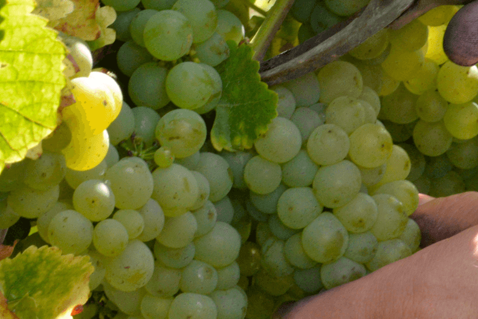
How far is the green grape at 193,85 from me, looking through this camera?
0.263 m.
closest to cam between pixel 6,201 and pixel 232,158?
Pixel 6,201.
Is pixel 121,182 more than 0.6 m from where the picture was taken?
No.
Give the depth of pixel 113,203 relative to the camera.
0.244 m.
